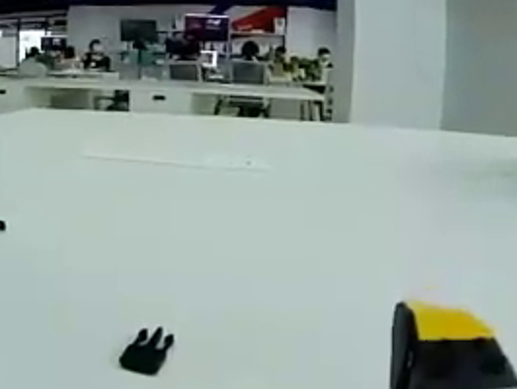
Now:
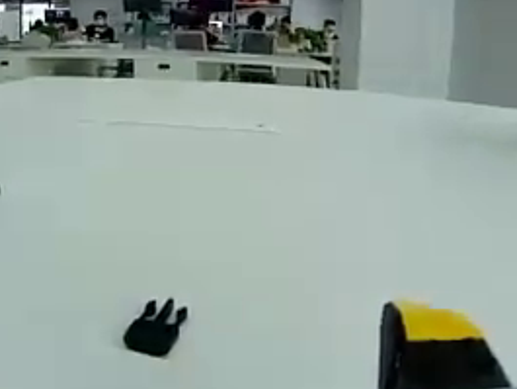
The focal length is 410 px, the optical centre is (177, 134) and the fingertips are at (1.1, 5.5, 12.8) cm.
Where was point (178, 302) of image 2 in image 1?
[166, 330]
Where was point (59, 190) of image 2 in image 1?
[59, 227]
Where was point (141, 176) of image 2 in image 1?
[136, 214]
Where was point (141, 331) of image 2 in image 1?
[134, 354]
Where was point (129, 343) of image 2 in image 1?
[124, 364]
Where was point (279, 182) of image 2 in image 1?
[266, 219]
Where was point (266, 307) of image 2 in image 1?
[247, 335]
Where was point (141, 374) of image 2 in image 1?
out of view
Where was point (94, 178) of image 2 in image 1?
[92, 216]
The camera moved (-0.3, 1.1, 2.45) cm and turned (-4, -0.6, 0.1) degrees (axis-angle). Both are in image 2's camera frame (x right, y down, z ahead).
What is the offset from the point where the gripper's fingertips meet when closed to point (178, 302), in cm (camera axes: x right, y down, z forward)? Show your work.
In image 1: (166, 330)
Lens distortion: too large to triangulate
Depth ≈ 18.9 cm
Right of the camera ≈ 0.0 cm
Down from the camera ≈ 8.2 cm
From the fingertips = (right, down, depth) - fingertips = (0.0, 8.2, 18.9) - (1.1, 5.5, 12.8) = (-1.1, 2.7, 6.1) cm
Would the fingertips close on that exact spot? no
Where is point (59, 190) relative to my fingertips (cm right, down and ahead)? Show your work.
In image 1: (59, 227)
Lens distortion: small
Without the rotation = (59, 227) rotated by (4, 0.6, -0.1) degrees = (65, 197)
Parallax in y = 197 - 190 = 7 px, too small to triangulate
Depth ≈ 32.4 cm
Right of the camera ≈ -9.7 cm
Down from the camera ≈ 4.6 cm
From the fingertips = (right, down, depth) - fingertips = (-9.7, 4.6, 32.4) - (1.1, 5.5, 12.8) = (-10.8, -0.9, 19.6) cm
Would the fingertips close on that exact spot? no
